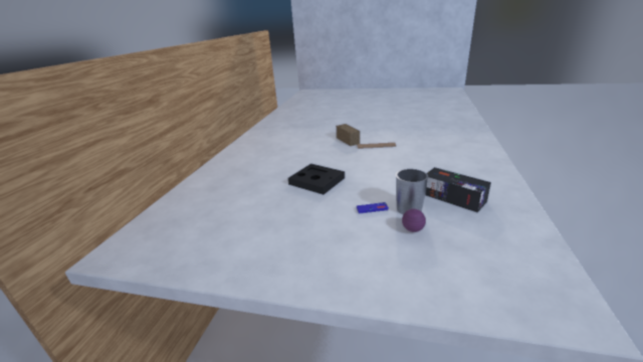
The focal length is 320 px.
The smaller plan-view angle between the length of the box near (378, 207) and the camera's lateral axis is 7°.
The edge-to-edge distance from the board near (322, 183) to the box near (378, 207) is 0.093 m.
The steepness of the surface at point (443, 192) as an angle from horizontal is 90°.
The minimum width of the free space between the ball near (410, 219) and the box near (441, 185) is 0.104 m.
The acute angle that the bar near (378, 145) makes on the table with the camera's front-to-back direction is 87°.
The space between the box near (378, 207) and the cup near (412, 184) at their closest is 0.016 m.
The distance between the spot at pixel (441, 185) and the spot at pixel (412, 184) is 0.101 m.
